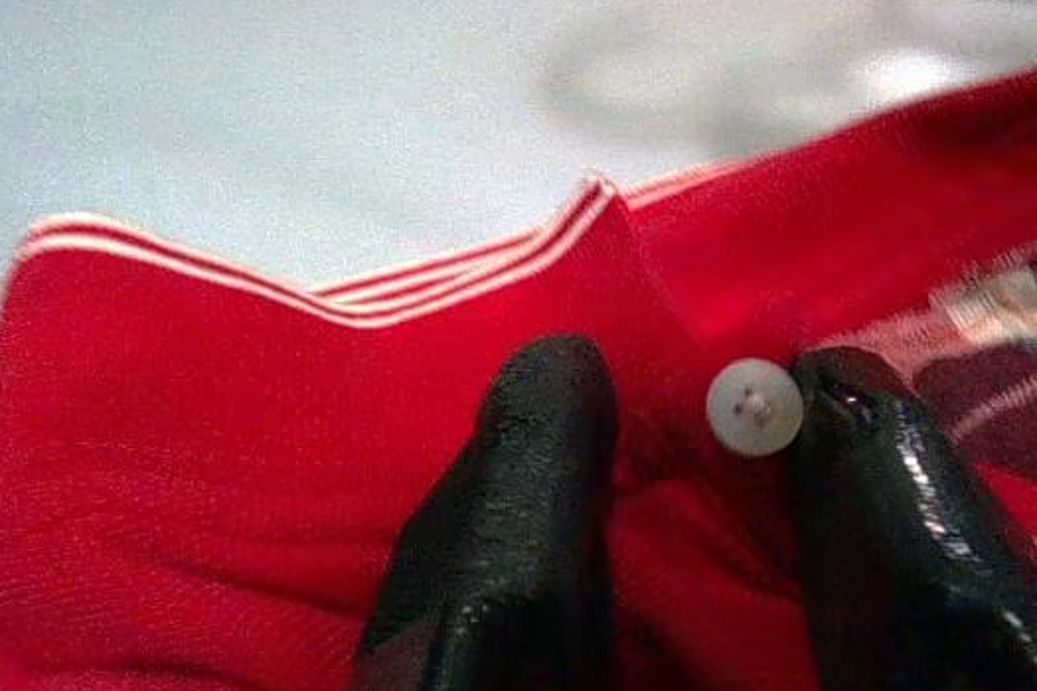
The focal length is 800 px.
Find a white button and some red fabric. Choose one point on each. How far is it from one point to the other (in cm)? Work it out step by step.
White button: pixel (755, 405), depth ≈ 8.7 cm
Red fabric: pixel (214, 441), depth ≈ 9.9 cm
Gap across the image ≈ 6.6 cm
Depth gap = 9.9 - 8.7 = 1.2 cm
Distance = sqrt(gap across the image^2 + depth gap^2) = sqrt(6.6^2 + 1.2^2) = 6.7 cm
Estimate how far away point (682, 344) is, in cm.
10.1
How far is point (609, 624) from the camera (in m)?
0.09
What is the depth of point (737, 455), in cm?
9.0
